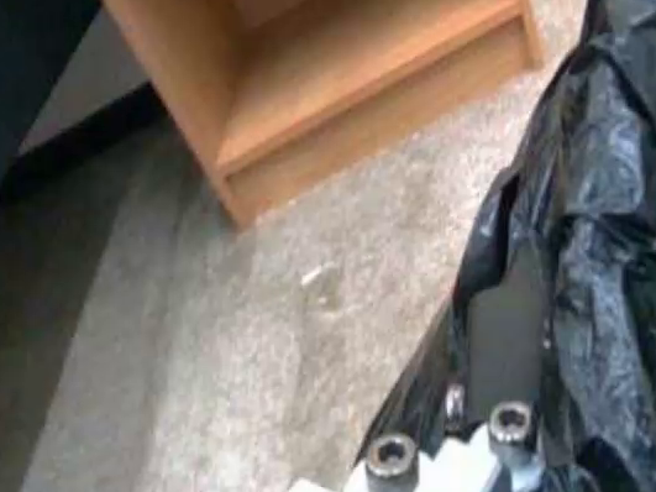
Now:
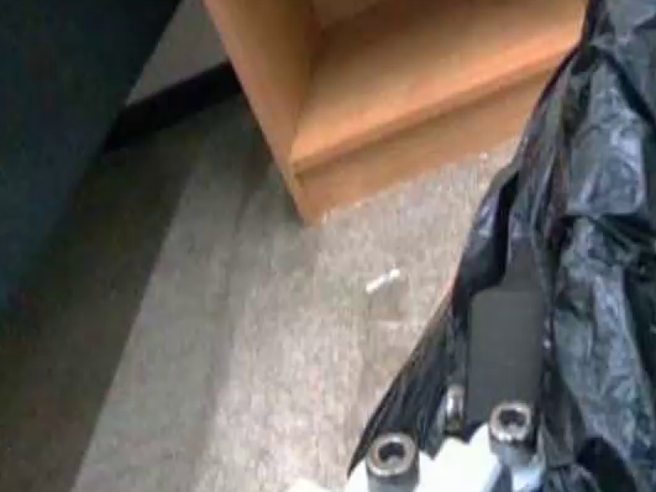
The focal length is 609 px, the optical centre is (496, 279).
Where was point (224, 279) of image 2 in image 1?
[159, 296]
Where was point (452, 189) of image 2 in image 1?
[385, 173]
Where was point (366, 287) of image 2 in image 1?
[302, 281]
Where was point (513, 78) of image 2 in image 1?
[438, 54]
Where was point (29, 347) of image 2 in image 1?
out of view
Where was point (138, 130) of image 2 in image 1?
[69, 161]
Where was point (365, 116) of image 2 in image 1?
[291, 111]
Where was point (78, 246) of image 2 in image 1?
[9, 287]
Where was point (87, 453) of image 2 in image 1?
[22, 491]
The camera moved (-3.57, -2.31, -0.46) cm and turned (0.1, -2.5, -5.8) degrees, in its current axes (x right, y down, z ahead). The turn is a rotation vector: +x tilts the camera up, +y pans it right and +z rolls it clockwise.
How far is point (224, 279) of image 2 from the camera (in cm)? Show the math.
Same point in image 1: (159, 296)
Lens distortion: small
With the camera's turn undone = (159, 296) rotated by (-0.1, 2.5, 5.8) degrees = (193, 265)
Disparity in x = 193 - 224 = -31 px
Pixels from centre = 193 - 496 = -303 px
Depth = (focal length · move right - pixels from centre · move ahead) / disparity = (609 · (-3.57) - (-303) · (-0.46)) / (-31) = (-2174.13 - 139.38) / (-31) = -2313.51 / (-31) = 74.6 cm
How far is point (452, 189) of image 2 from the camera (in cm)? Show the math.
Same point in image 1: (385, 173)
Lens distortion: small, but non-square pixels can throw off triangulation
Estimated depth ≈ 70.3 cm
